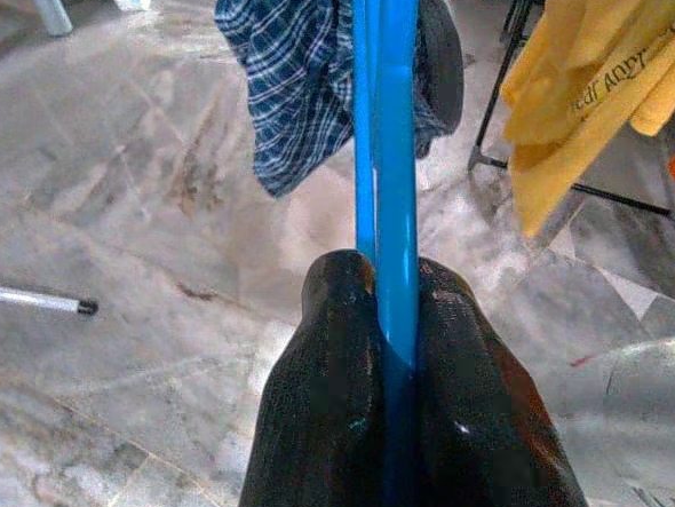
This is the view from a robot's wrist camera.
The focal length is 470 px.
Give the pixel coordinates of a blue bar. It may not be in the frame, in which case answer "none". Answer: 391,145
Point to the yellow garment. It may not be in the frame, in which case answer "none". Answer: 598,77
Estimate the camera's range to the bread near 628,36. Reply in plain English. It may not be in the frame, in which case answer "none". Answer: none
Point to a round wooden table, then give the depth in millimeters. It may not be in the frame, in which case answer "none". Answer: none
